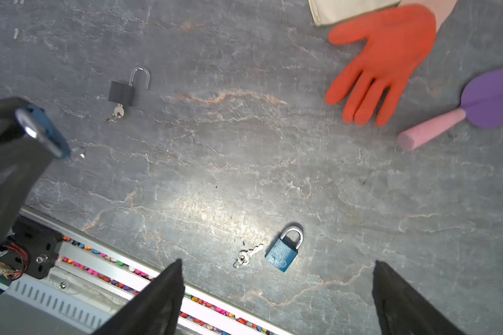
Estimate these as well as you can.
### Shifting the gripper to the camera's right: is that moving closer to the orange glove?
yes

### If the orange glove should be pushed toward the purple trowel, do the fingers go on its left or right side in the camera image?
left

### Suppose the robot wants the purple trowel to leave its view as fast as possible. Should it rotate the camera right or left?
left

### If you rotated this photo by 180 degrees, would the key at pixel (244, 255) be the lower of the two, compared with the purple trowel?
no

